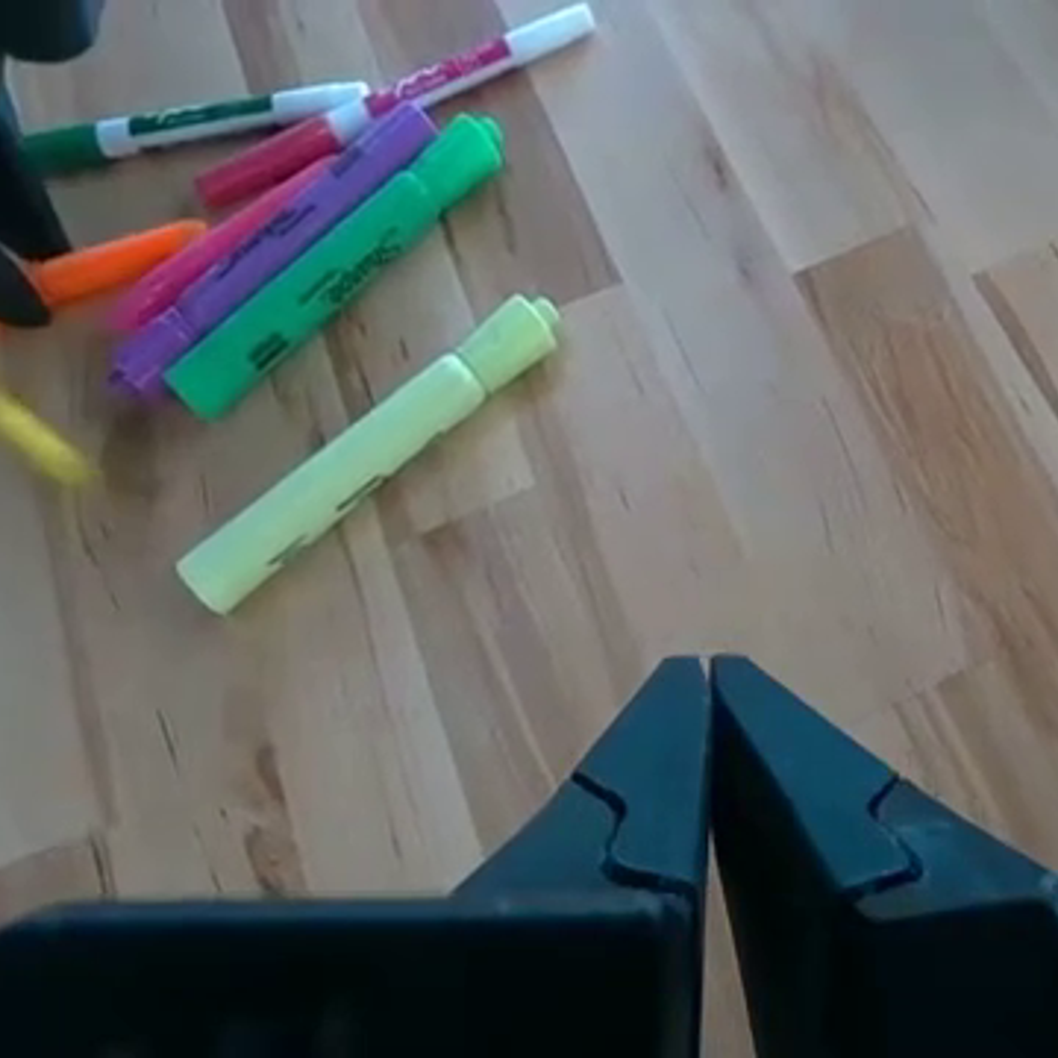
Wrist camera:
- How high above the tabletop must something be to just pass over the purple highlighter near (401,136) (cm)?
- It reaches 1.6 centimeters.
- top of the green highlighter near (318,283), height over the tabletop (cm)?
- Its top is 1.5 centimeters up.
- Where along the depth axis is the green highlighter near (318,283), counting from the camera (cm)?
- Somewhere near 27.3 centimeters.
